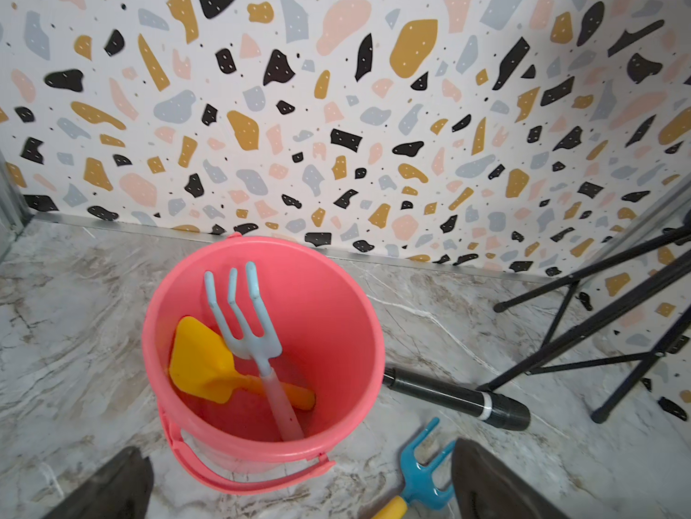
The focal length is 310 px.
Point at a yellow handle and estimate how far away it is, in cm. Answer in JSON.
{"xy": [391, 517], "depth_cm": 34.8}
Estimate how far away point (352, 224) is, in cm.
61.2
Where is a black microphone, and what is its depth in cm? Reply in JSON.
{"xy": [496, 409], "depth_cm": 43.7}
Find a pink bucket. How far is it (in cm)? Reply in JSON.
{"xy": [321, 309], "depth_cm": 36.5}
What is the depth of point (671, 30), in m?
0.417
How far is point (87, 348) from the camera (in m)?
0.401
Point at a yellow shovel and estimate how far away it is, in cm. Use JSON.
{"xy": [203, 372], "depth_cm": 31.9}
